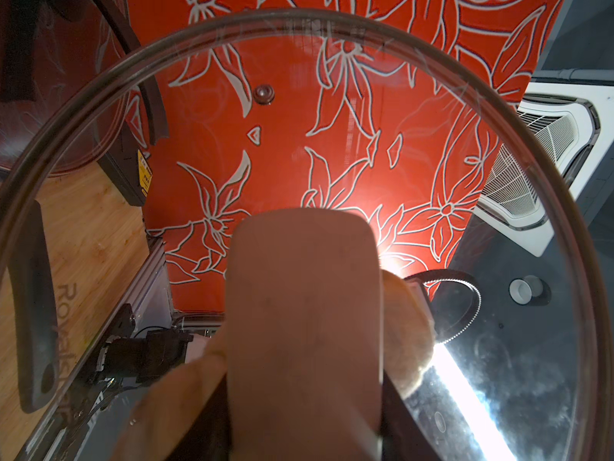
For my depth test, please say which of point <90, 98> and point <307, 91> is the farther object.
Answer:
point <307, 91>
For my depth test, please say which of point <464, 61> and point <487, 113> is the farther object.
Answer:
point <464, 61>
For my depth test, please say which of point <315, 142> and point <45, 244> is the farther object.
Answer:
point <315, 142>
Report the depth value at point <382, 103>. Give it in cm.
Answer:
60.5
